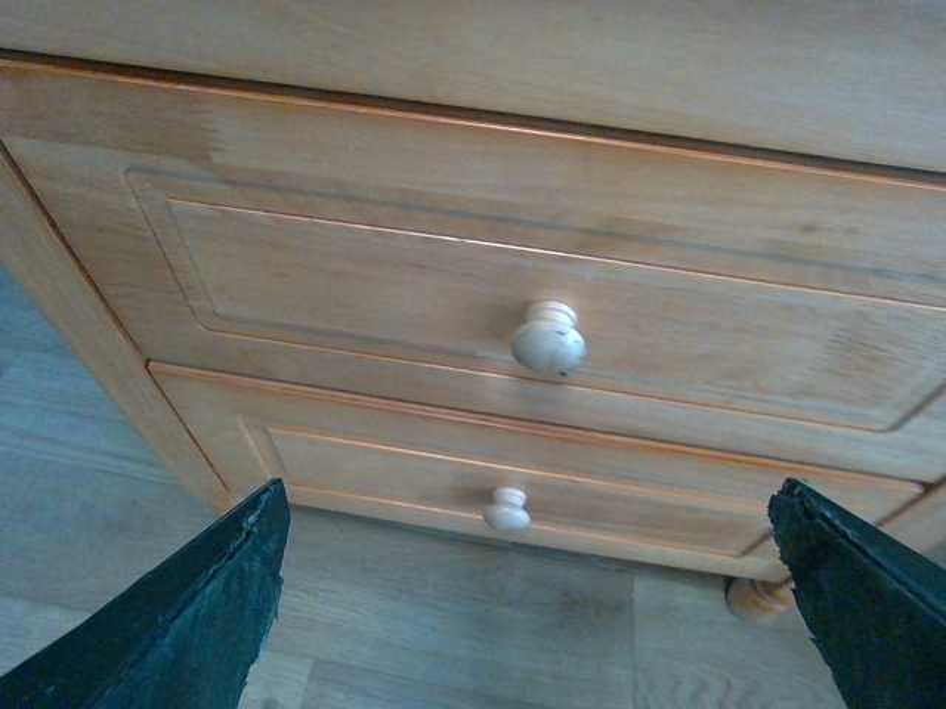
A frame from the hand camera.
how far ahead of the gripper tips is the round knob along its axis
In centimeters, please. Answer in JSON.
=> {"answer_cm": 9.7}
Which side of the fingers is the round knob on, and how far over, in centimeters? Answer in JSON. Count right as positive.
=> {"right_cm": 1.6}
